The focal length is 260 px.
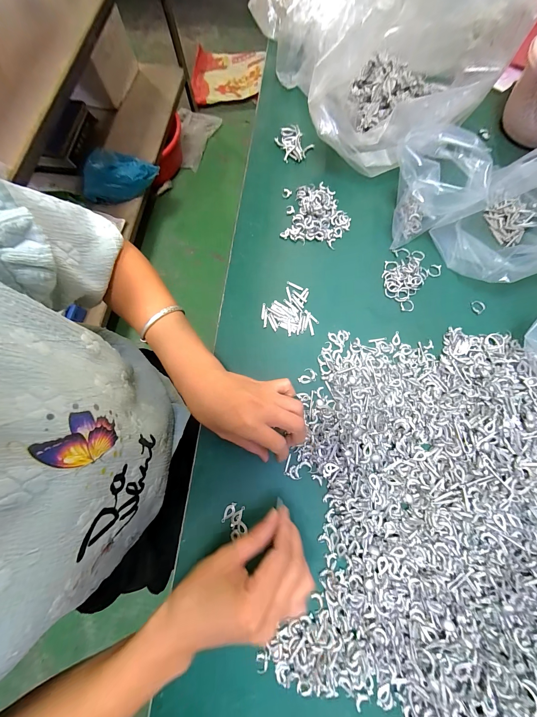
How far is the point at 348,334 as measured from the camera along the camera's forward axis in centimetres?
32.7

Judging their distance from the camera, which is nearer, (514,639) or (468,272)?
(514,639)

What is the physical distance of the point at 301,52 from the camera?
1.334 feet

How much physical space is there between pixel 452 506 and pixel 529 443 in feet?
0.350

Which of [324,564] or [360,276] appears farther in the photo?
[360,276]

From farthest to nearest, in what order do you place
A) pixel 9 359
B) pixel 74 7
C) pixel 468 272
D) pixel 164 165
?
pixel 164 165 > pixel 74 7 > pixel 468 272 > pixel 9 359

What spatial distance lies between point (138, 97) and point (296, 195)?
137.1 centimetres

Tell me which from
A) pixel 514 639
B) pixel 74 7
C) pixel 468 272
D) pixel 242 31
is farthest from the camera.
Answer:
pixel 242 31

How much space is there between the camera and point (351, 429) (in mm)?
281

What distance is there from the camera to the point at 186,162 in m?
1.269

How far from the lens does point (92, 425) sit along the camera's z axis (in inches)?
7.21

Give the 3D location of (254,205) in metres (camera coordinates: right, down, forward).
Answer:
(-0.022, -0.230, 0.388)

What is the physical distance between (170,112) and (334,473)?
158.9 cm

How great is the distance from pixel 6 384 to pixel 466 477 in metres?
0.392

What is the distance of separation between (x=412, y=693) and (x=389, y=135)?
2.063 ft

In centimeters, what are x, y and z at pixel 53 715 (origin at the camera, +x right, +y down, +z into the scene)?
(-16.1, 26.7, 19.3)

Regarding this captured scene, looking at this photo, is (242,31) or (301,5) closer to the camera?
(301,5)

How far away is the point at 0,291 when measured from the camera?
6.50 inches

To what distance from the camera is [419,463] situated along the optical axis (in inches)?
11.04

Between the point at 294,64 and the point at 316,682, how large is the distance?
2.590 ft

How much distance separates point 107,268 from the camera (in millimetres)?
265

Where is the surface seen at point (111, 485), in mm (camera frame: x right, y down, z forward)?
(-124, 100, 203)

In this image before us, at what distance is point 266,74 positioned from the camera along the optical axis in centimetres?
44.3
